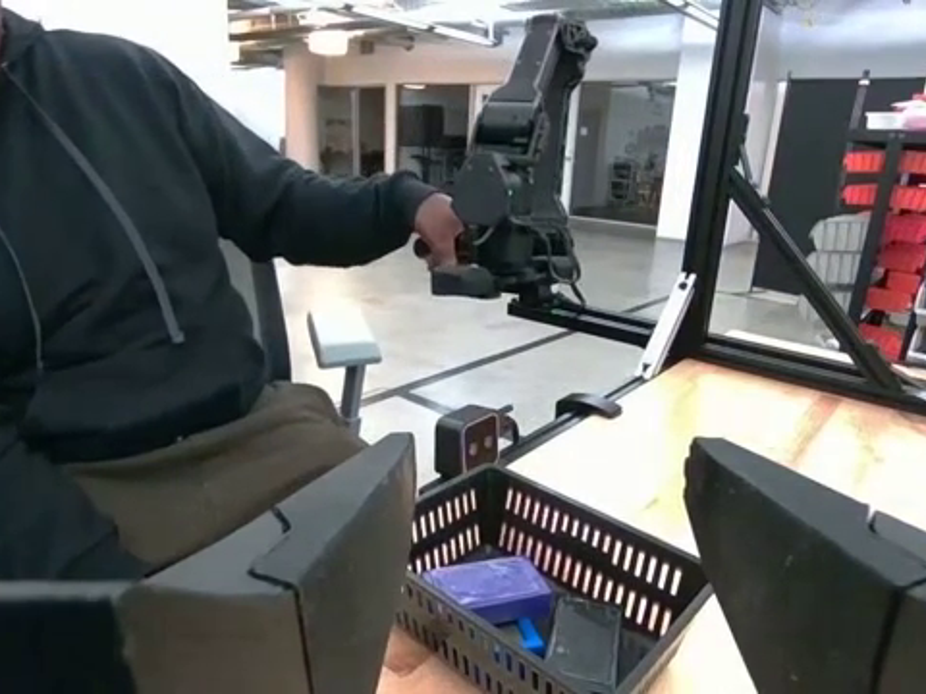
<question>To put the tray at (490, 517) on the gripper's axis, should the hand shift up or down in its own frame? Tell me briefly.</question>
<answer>Move down.</answer>
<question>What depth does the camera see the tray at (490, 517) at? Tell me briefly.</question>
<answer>I'd say 387 millimetres.</answer>
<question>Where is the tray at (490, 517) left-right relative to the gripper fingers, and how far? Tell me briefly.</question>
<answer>It's 8 millimetres left.</answer>
